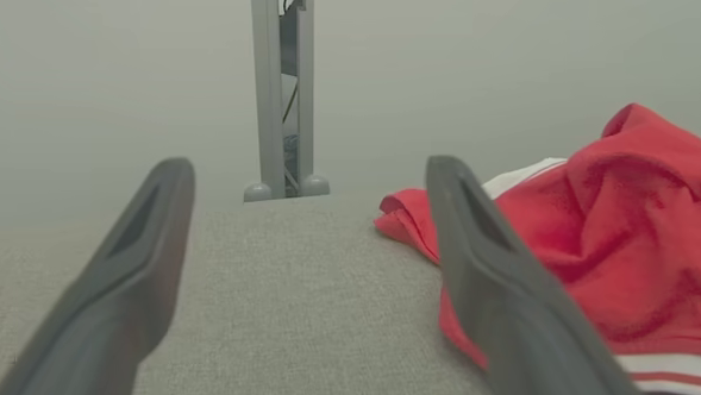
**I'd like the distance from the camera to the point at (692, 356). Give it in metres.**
0.233

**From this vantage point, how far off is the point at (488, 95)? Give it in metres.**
0.775

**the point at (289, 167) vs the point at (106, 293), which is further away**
point at (289, 167)

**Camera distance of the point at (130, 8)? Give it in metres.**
0.625

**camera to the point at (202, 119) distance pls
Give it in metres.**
0.702

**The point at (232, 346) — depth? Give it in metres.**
0.311

